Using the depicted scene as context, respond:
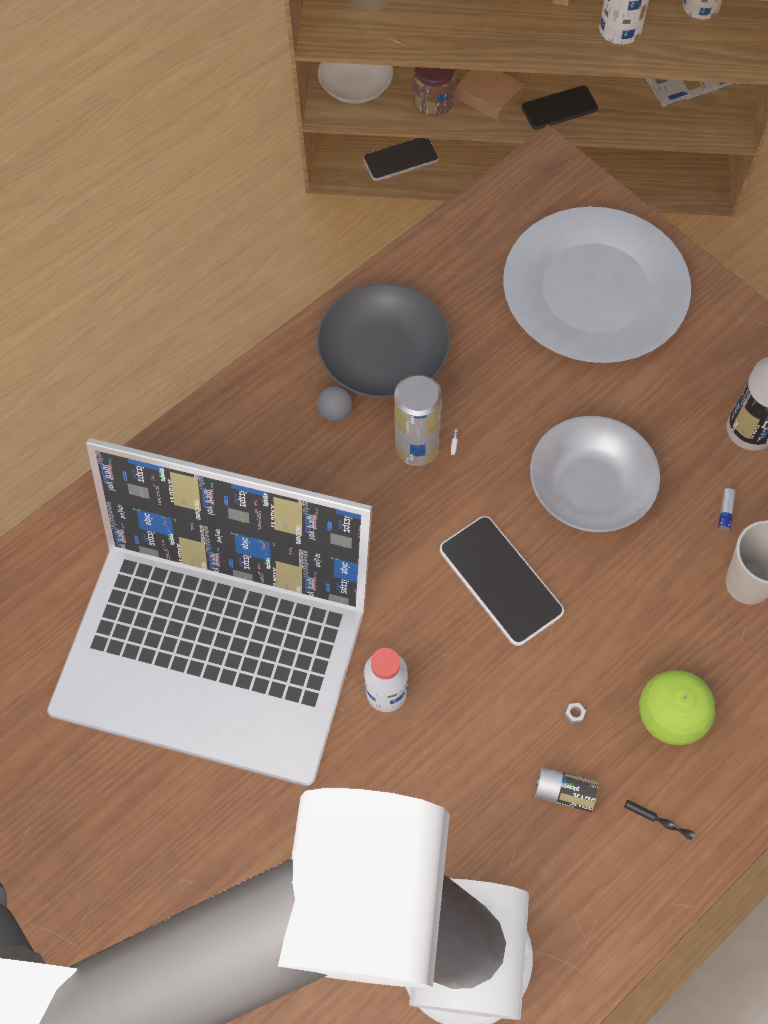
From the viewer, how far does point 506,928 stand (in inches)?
42.80

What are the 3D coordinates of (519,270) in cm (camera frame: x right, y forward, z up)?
(17.4, 155.4, 31.1)

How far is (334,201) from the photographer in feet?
8.317

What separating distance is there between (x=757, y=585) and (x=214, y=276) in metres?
1.488

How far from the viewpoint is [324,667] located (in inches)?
52.75

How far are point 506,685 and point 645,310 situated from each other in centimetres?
52.6

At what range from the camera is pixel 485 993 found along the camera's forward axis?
41.67 inches

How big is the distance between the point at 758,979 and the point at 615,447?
2.139 ft

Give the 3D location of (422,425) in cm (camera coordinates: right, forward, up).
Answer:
(4.3, 135.6, 9.7)

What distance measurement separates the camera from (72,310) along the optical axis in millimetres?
2433

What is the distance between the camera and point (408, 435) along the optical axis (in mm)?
1382

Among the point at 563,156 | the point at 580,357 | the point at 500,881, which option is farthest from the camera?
the point at 563,156

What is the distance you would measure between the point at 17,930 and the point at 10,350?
1.675 metres

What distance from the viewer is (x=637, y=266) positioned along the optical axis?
156.3cm

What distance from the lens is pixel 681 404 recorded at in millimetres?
1484

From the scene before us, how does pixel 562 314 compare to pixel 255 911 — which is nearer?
pixel 255 911

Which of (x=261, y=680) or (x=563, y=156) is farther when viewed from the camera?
(x=563, y=156)
